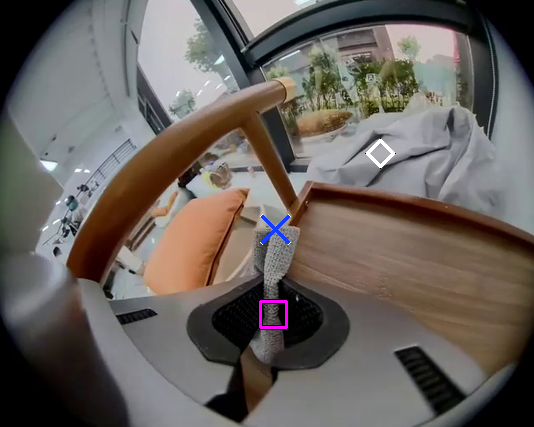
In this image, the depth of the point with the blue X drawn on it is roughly 85mm.
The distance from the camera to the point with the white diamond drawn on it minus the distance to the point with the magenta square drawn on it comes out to 191mm.
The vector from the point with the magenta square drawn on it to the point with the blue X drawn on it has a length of 58mm.
